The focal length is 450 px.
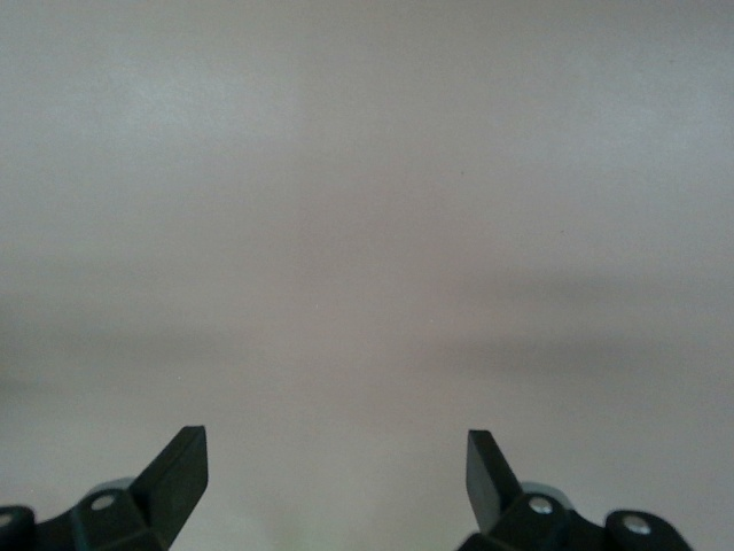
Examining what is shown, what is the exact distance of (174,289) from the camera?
516mm

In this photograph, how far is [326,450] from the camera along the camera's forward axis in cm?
56.2

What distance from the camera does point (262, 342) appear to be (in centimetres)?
52.9

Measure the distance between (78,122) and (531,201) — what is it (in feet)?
1.626

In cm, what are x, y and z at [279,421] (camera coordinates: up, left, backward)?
(-18.1, 11.3, -55.4)

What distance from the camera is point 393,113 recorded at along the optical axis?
461mm

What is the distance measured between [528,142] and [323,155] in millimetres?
216

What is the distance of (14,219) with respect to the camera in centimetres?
50.1

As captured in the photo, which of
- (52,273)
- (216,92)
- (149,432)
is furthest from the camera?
(149,432)

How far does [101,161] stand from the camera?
0.483 meters

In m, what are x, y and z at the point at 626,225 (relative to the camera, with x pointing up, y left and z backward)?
(0.057, -0.281, -0.482)

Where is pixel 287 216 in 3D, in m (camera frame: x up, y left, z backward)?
(0.067, 0.091, -0.491)

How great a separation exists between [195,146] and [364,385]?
1.089 feet

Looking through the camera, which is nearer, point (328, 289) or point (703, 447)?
point (328, 289)

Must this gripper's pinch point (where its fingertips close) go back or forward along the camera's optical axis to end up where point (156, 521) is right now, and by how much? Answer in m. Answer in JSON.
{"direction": "back", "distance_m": 0.048}

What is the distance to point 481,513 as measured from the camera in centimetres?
12.8

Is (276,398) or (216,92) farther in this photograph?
(276,398)

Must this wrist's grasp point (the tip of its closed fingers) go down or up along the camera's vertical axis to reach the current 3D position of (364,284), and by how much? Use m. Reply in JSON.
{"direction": "up", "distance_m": 0.052}

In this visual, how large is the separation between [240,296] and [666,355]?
1.655 feet

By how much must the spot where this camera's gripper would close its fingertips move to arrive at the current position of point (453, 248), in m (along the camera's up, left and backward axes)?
(0.092, -0.104, -0.330)

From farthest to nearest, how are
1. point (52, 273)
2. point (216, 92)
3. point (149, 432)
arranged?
point (149, 432) > point (52, 273) > point (216, 92)

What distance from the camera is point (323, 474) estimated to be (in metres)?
0.571

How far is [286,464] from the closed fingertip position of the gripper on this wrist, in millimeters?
454

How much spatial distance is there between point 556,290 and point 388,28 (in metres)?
0.334

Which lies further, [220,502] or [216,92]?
[220,502]

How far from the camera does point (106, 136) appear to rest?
476 millimetres

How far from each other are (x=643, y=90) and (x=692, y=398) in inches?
14.31
